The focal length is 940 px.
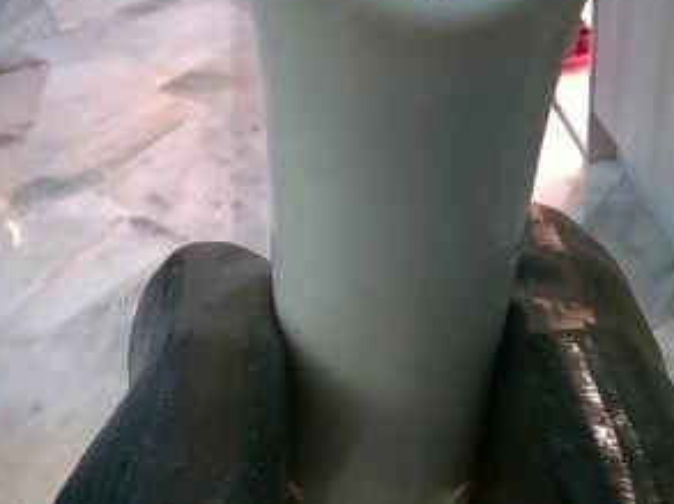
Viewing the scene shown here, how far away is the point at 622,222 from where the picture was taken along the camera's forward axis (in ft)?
4.193

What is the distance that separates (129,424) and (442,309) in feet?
0.084

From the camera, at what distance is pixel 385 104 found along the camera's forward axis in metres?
0.063

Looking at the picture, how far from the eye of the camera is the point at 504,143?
0.067 m

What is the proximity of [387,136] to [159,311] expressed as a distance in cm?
3.8

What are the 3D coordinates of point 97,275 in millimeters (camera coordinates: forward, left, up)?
(1339, 342, -32)

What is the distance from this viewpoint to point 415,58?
6.2cm

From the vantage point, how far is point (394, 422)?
0.082 metres

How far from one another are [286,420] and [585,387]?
0.024 m

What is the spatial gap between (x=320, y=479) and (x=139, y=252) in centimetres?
131.4

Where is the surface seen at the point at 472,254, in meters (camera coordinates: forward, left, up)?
(0.072, -0.010, 0.000)

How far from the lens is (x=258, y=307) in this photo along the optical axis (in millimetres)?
83

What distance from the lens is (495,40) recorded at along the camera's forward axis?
2.43 inches

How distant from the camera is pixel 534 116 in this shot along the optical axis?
70mm

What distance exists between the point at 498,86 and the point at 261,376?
1.15 inches

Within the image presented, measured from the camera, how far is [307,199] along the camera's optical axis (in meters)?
0.071

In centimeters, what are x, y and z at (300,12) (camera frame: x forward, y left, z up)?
(6.2, 0.2, 1.6)
